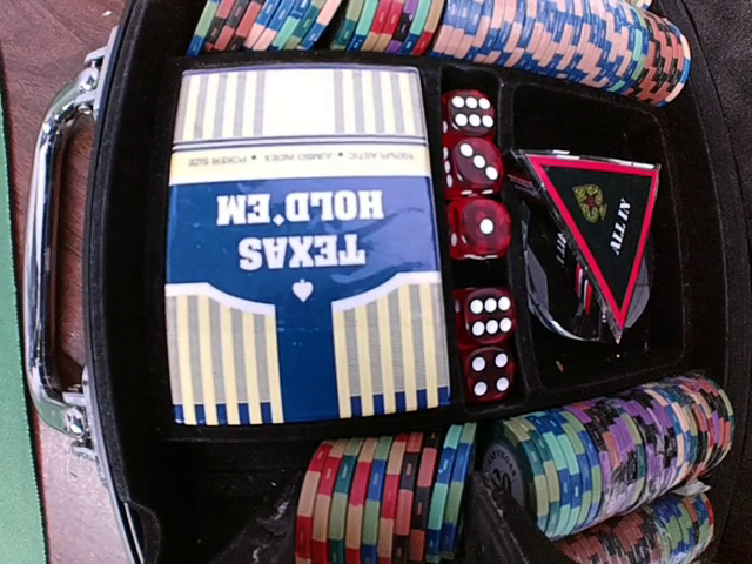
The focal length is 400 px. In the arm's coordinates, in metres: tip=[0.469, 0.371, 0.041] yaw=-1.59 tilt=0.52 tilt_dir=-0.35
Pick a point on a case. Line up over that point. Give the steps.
Case: pixel (202, 494)
Going straight down, the gripper lands at: (387, 493)
Error right in the image ≈ -0.054 m
Error up in the image ≈ -0.008 m
Image right, in the arm's axes = (cos(yaw), sin(yaw)) = (cos(-1.59), sin(-1.59)) = (-0.019, -1.000)
Image up, in the arm's axes = (-sin(yaw), cos(yaw)) = (1.000, -0.019)
Move = error right * image right + error up * image up = -0.054 * (-0.019, -1.000) + (-0.008) * (1.000, -0.019) = (-0.007, 0.054) m
New position = tip + move = (0.469, 0.371) + (-0.007, 0.054) = (0.462, 0.425) m
Length of the move = sqrt((-0.007)^2 + 0.054^2) = 0.054 m
Lined up already (within 0.02 m)? 0.054 >= 0.02, so no
